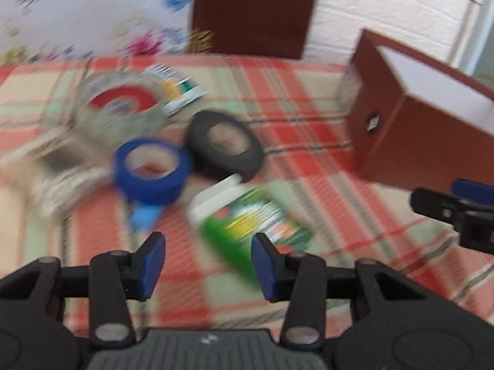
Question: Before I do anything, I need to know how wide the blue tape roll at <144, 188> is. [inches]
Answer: Approximately 2.0 in.

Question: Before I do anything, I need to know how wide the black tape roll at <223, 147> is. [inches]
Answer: Approximately 2.8 in.

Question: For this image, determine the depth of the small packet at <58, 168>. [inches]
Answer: The depth is 8.4 in.

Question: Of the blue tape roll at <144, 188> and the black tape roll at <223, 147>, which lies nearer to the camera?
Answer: It looks like the blue tape roll is nearer.

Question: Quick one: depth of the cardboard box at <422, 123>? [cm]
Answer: That's 23.2 cm.

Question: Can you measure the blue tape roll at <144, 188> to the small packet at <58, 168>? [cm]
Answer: Approximately 6.7 cm.

